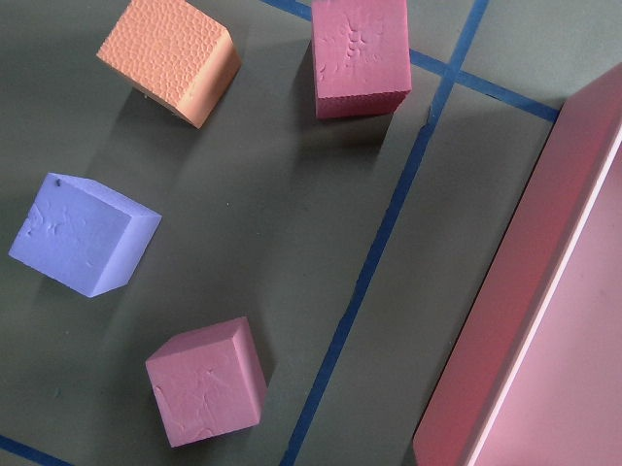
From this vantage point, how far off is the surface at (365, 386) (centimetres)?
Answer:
approximately 34.4 centimetres
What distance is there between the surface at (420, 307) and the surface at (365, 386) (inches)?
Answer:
approximately 2.9 inches
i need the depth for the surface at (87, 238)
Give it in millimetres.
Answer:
approximately 284 millimetres
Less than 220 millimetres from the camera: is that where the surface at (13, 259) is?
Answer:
no
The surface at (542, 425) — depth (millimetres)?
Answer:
approximately 342 millimetres
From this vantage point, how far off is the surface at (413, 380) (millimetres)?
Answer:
approximately 344 millimetres
